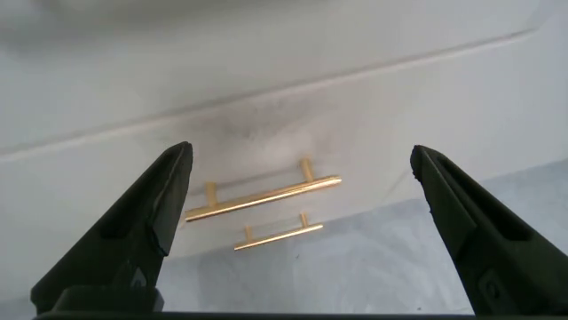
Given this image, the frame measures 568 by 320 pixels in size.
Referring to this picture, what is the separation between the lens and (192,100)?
21.7 cm

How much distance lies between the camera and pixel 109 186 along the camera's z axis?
0.291 m

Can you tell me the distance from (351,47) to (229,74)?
0.302 ft

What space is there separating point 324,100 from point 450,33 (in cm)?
11.1

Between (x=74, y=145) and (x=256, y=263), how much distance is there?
57.9 cm

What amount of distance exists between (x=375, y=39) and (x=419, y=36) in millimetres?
37

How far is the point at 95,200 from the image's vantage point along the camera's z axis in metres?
0.310

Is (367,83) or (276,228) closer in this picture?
(367,83)

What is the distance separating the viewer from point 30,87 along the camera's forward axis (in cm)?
17.3

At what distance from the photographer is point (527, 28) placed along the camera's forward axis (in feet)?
0.798

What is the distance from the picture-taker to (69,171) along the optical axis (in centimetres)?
25.3

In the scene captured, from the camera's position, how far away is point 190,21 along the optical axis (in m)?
0.163

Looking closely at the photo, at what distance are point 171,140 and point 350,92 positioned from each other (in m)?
0.162

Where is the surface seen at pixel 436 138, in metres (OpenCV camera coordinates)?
(0.205, -0.027, 0.384)

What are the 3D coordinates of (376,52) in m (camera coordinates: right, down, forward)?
(0.073, -0.082, 0.224)

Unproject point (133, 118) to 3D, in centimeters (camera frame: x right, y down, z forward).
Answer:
(-11.2, -3.0, 21.7)

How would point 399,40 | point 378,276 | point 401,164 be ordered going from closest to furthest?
point 399,40 → point 401,164 → point 378,276

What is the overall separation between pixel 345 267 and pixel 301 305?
0.140 metres

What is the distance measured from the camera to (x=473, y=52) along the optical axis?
0.252 meters

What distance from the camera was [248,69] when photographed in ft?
0.676

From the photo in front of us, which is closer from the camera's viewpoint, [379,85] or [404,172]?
[379,85]

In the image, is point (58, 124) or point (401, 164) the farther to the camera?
point (401, 164)

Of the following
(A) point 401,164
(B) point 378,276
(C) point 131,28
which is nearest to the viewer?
(C) point 131,28
